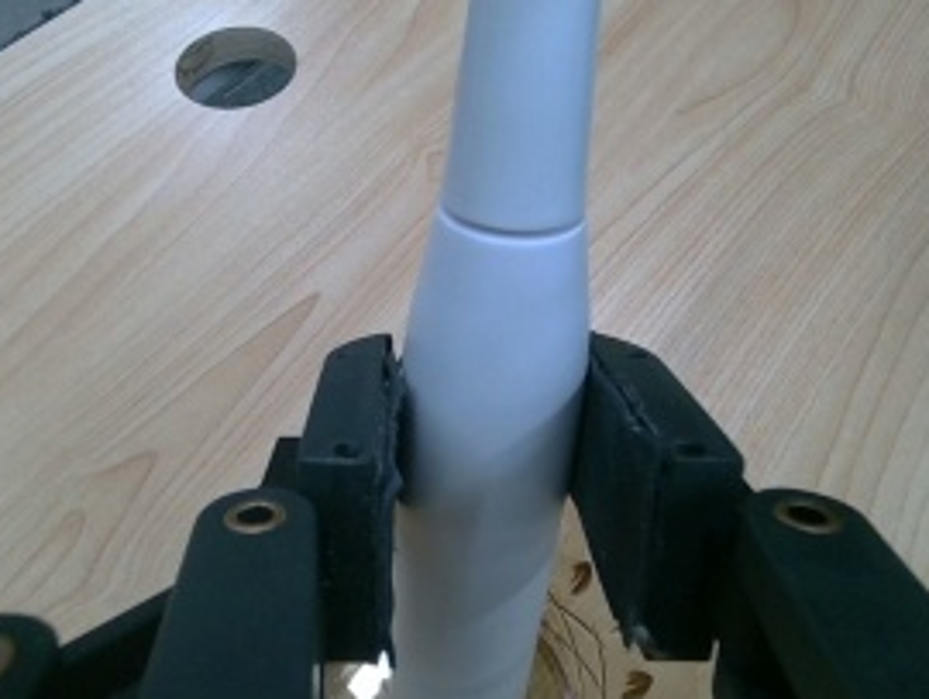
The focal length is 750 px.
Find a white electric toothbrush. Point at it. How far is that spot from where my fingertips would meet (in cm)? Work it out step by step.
Where the fingertips would meet: at (470, 404), depth ≈ 11.4 cm
White electric toothbrush: at (493, 359), depth ≈ 8.8 cm
Ahead = object depth - fingertip depth = 8.8 - 11.4 = -2.6 cm
Right of the fingertips ≈ 0.1 cm
Down from the fingertips ≈ -0.7 cm
Straight-line distance = sqrt(ahead^2 + right^2 + down^2) = sqrt((-2.6)^2 + 0.1^2 + (-0.7)^2) = 2.7 cm
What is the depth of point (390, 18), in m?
0.318
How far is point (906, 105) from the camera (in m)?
0.290
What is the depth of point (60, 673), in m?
0.060
